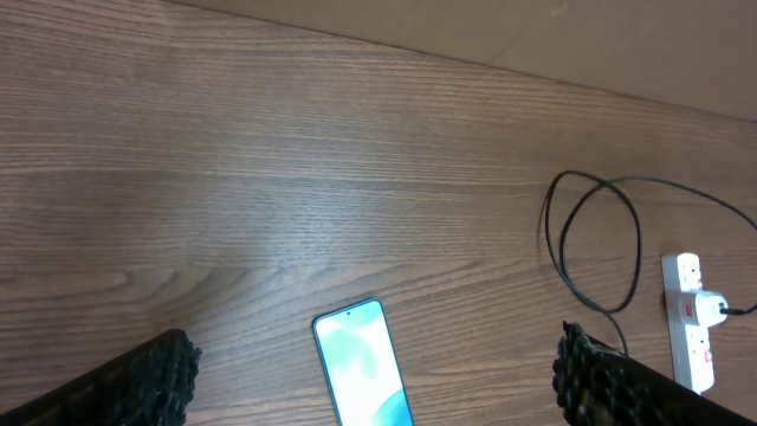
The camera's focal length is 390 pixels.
Compute the lateral displacement of the phone located at (350,330) from the center of the fingertips. Answer in m.

0.029m to the left

Along the gripper's pointing direction, would the phone located at (350,330) lie beyond a 0.38m advance?

no

